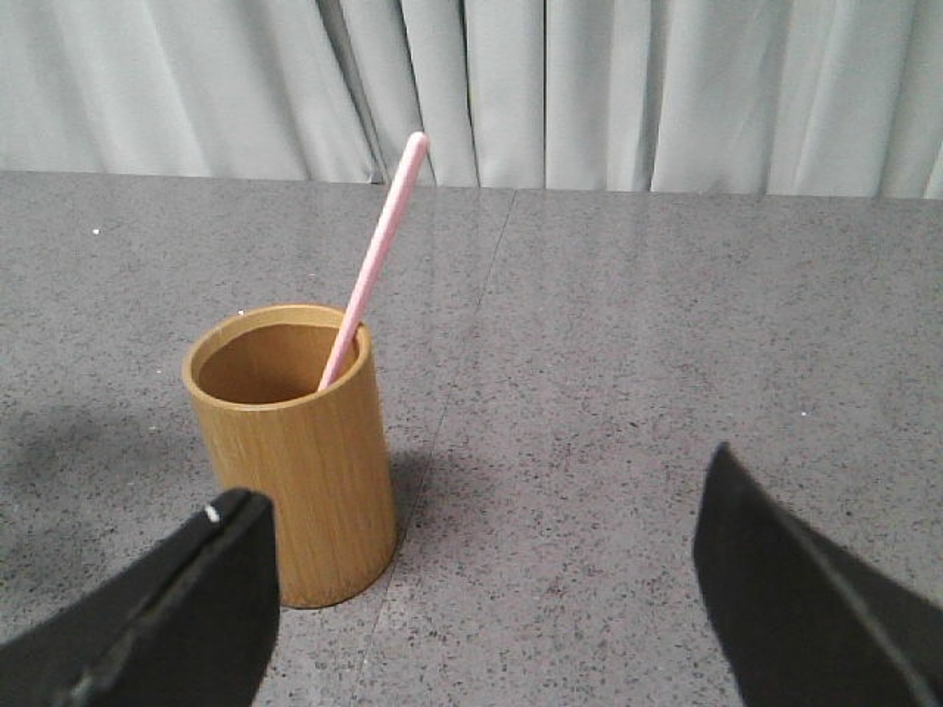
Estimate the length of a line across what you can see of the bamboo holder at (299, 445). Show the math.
Actual size ≈ 14.8 cm
Opposite edges: (261, 310), (355, 592)
Size in the image = sqrt((355 - 261)^2 + (592 - 310)^2) = 297 px
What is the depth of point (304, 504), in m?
0.324
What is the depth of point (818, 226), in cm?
67.0
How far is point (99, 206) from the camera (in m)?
0.783
